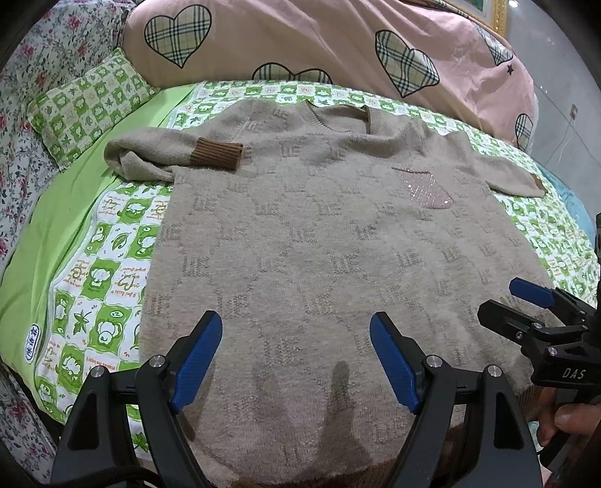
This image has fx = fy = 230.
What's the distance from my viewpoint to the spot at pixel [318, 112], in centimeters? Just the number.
38.1
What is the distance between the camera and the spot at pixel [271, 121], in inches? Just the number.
13.6
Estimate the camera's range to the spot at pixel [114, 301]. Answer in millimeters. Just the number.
157
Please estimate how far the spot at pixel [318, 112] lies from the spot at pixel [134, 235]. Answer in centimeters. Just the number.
37.1
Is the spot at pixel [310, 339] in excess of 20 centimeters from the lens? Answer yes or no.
no
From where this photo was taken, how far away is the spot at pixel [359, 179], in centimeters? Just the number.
28.1
